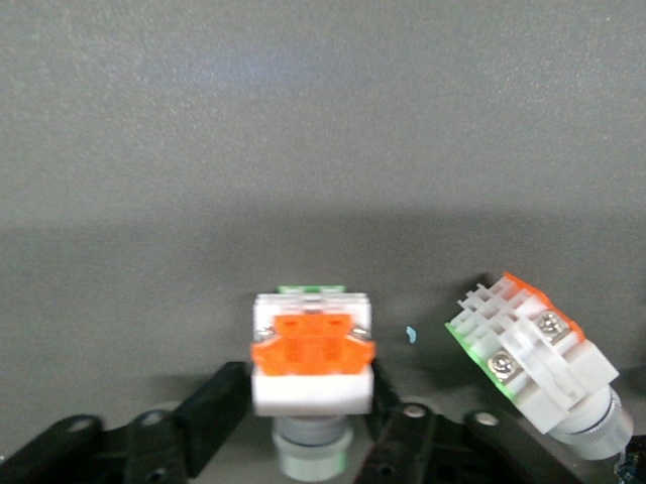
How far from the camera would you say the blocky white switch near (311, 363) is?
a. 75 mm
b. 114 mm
b

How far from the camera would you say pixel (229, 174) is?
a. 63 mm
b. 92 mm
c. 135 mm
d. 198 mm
c

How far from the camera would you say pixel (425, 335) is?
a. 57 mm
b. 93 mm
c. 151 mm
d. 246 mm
c

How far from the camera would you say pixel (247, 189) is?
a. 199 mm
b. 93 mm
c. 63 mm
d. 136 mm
d

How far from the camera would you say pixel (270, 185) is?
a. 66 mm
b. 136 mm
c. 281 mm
b

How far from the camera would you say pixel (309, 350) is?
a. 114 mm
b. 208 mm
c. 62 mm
a

